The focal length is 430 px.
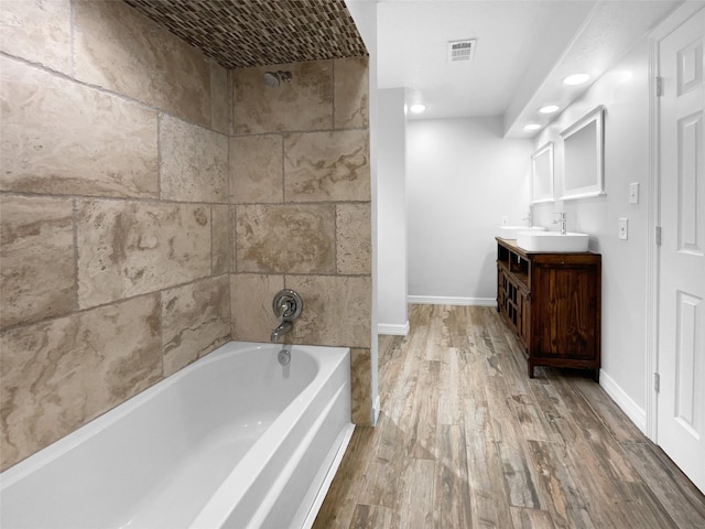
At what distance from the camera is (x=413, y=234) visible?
5.71 metres

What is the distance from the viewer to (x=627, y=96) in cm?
245

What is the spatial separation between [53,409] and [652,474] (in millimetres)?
2337

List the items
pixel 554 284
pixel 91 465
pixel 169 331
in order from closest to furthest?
pixel 91 465, pixel 169 331, pixel 554 284

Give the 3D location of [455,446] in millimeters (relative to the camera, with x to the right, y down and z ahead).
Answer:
(512, 906, 2129)

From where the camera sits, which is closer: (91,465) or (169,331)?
(91,465)

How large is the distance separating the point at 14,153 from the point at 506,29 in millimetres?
2964

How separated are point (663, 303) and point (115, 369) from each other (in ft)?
7.94

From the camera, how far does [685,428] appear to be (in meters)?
1.86

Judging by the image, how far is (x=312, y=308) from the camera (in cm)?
230

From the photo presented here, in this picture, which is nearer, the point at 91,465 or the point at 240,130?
the point at 91,465

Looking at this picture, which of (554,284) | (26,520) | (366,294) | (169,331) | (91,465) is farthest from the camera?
(554,284)

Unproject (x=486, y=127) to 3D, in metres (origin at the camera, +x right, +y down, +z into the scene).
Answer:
(1.69, -1.74, 5.42)

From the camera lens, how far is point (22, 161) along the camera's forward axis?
1.21 metres

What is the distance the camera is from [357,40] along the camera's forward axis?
6.45 feet

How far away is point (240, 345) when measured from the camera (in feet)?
7.55

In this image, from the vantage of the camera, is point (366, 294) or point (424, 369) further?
point (424, 369)

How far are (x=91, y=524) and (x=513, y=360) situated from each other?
2.96 metres

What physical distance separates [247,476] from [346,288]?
1.23 m

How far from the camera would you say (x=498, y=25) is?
2895 millimetres

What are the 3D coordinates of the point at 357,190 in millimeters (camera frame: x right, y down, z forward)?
(25, -382, 2199)

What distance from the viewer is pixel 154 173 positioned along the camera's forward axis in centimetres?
176

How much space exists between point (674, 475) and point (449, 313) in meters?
3.32
